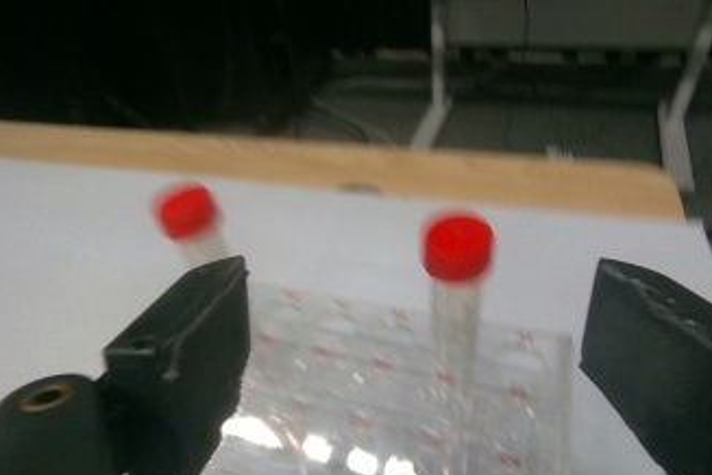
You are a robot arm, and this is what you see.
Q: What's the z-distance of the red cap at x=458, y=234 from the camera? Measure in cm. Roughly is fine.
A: 13 cm
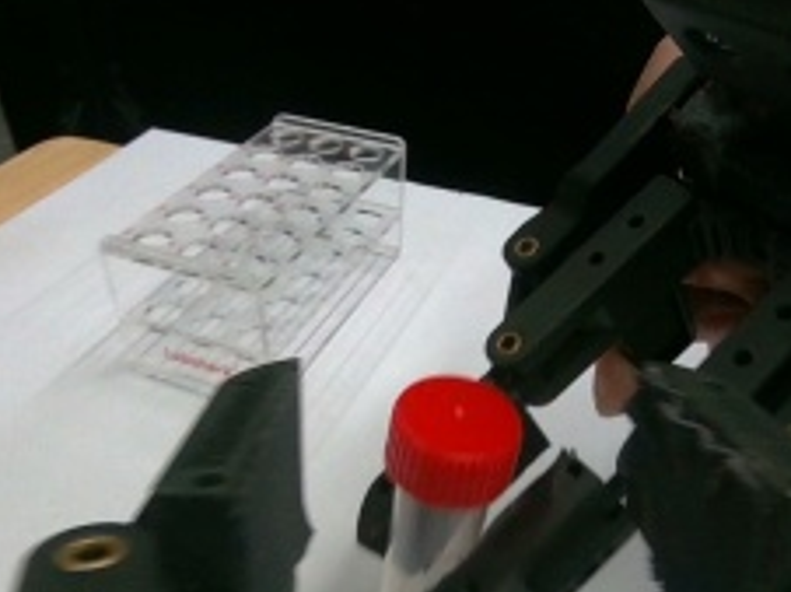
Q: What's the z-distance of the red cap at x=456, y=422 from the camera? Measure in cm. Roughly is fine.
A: 12 cm
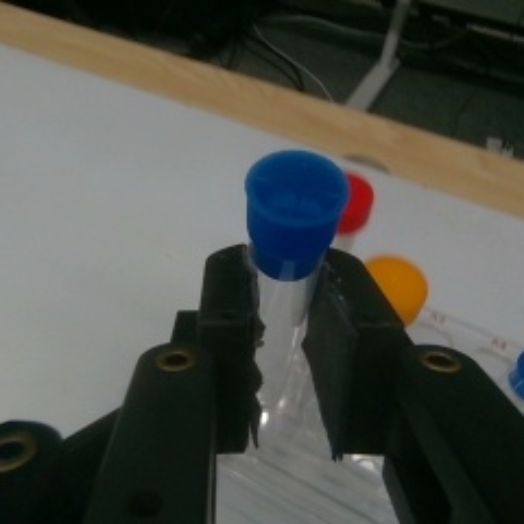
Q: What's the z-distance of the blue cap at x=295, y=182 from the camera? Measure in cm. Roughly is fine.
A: 7 cm
